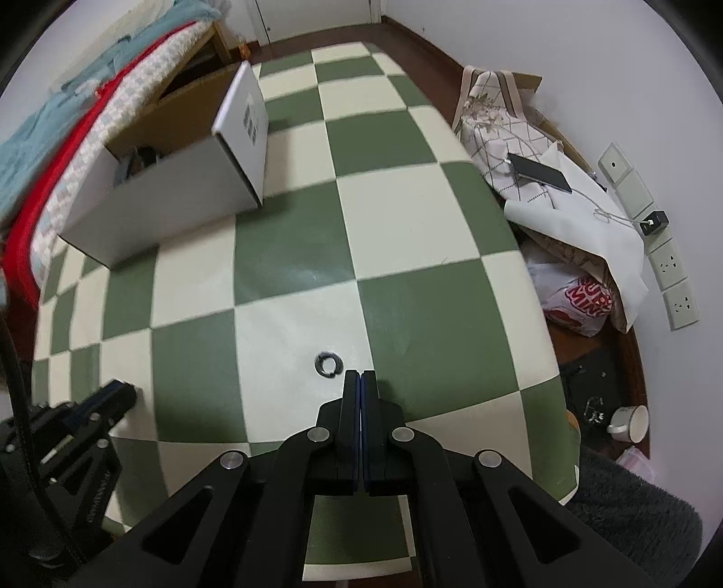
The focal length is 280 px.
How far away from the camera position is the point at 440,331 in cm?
14.5

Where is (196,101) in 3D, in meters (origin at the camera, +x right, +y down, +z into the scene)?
(-0.149, -0.187, 0.169)

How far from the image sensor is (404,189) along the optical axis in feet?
0.573

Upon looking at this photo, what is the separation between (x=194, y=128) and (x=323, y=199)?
0.564 feet

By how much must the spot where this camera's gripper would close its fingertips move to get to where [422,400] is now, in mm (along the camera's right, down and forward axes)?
(31, 11, 5)

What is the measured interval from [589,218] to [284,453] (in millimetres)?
591

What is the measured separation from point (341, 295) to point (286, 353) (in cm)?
4.5

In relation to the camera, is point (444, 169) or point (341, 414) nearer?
point (341, 414)

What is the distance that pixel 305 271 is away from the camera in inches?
6.38

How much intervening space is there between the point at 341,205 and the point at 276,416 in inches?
5.34

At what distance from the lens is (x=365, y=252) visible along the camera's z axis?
0.533ft

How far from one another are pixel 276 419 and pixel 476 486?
0.110 m

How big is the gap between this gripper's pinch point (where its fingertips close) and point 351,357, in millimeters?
19

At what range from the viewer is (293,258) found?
0.165 metres

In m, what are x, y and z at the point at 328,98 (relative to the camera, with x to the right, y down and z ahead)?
(-0.032, -0.209, 0.220)

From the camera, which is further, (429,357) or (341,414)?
(429,357)

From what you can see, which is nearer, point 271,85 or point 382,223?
point 382,223

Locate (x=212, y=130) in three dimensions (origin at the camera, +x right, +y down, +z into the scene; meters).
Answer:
(-0.080, -0.095, 0.113)

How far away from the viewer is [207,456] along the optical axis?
0.436 feet

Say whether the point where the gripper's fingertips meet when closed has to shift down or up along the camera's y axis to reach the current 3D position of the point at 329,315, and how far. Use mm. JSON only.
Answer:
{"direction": "up", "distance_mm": 32}

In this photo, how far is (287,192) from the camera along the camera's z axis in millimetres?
183

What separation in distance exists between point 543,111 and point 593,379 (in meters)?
0.743

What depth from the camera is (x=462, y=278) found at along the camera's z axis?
152mm

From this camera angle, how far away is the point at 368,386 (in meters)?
0.109

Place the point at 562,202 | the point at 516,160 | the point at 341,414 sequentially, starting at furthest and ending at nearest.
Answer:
the point at 516,160
the point at 562,202
the point at 341,414

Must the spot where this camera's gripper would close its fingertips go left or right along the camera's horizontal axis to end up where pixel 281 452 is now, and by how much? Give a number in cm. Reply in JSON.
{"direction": "left", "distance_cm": 2.3}

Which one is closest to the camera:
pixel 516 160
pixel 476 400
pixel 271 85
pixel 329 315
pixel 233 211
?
pixel 476 400
